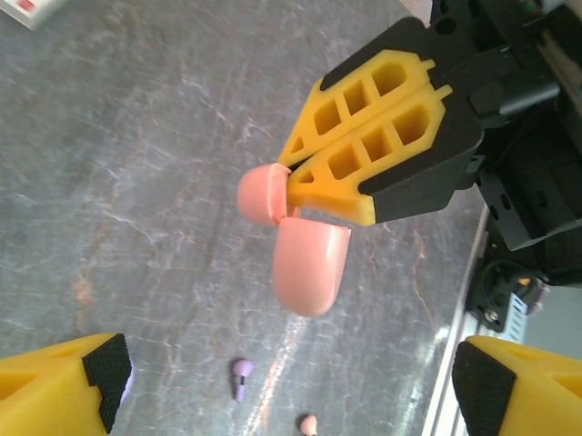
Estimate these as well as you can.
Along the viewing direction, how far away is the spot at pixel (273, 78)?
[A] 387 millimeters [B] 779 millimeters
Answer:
[A] 387 millimeters
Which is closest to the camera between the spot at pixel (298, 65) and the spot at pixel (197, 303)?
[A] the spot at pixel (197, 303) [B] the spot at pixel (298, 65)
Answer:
[A] the spot at pixel (197, 303)
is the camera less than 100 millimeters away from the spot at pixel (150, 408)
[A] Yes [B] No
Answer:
[B] No
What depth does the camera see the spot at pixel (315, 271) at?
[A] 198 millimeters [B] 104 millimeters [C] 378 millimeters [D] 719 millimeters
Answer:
[B] 104 millimeters
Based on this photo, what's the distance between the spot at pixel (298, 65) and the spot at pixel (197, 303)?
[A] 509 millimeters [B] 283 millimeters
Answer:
[B] 283 millimeters
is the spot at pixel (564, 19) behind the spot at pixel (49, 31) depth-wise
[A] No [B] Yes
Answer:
[A] No
